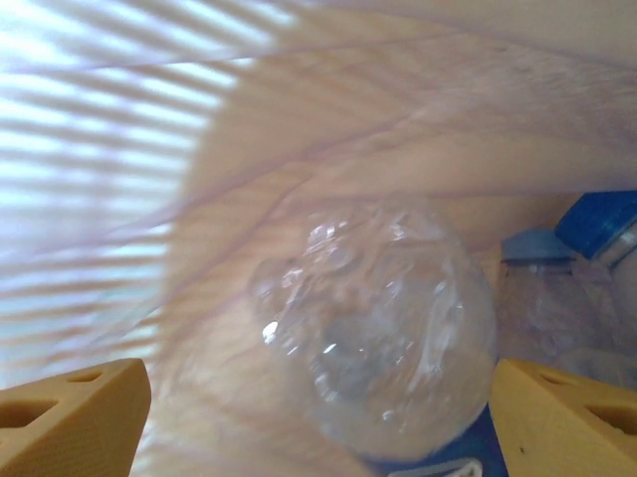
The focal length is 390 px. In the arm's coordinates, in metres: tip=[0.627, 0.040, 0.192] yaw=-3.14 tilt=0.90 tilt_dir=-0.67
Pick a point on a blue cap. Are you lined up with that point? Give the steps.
Blue cap: at (600, 216)
Where the gripper would land if it went straight down: (347, 368)
Gap right in the image ≈ 0.037 m
Gap up in the image ≈ 0.044 m
Image right, in the arm's axes = (cos(yaw), sin(yaw)) = (cos(-3.14), sin(-3.14)) = (-1.000, -0.002)
Image up, in the arm's axes = (-sin(yaw), cos(yaw)) = (0.002, -1.000)
Move = gap right · image right + gap up · image up = 0.037 · (-1.000, -0.002) + 0.044 · (0.002, -1.000) = (-0.037, -0.044) m
New position = tip + move = (0.627, 0.040) + (-0.037, -0.044) = (0.590, -0.004) m
Distance to move = √((-0.037)² + (-0.044)²) = 0.057 m
Lined up (within 0.02 m)? 0.057 ≥ 0.02, so no
